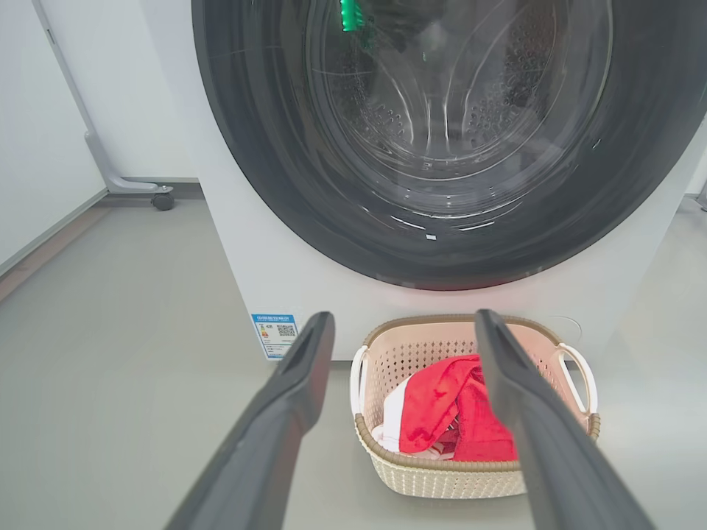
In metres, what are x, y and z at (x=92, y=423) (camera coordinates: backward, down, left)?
(-0.522, 0.221, 0.361)

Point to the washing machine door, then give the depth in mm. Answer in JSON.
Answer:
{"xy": [465, 132], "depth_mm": 441}

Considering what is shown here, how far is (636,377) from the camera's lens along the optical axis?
0.64 metres

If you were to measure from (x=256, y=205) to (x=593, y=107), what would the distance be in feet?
1.35

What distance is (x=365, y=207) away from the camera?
0.46 m

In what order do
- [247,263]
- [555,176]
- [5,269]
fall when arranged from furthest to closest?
[5,269] → [247,263] → [555,176]

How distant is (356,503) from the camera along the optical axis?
45.5 cm

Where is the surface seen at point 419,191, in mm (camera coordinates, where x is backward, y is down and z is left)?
(-464, -95, -87)

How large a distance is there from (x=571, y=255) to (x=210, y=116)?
0.46m

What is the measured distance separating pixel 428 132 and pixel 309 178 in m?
0.16

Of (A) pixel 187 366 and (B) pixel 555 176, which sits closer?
(B) pixel 555 176

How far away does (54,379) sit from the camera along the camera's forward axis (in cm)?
57.4

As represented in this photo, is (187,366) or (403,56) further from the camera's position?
(187,366)

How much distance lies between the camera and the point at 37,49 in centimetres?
90.5

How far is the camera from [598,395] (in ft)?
2.00

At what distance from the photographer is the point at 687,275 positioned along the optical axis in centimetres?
85.9

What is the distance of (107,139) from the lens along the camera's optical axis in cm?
108.3

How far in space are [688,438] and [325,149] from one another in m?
0.77
